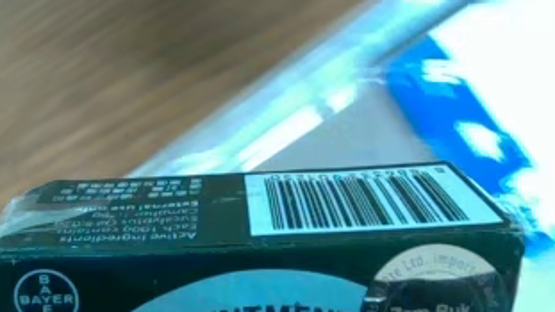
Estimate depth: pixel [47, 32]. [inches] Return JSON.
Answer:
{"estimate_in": 12.1}
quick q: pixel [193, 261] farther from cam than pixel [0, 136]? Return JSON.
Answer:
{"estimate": false}
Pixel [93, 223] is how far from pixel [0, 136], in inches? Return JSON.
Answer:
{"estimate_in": 10.6}
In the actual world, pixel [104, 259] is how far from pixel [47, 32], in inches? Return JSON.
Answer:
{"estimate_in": 10.9}
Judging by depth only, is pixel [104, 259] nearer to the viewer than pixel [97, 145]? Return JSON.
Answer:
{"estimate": true}
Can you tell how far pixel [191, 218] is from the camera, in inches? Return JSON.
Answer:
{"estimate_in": 2.8}
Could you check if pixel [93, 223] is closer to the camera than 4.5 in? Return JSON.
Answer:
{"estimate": true}
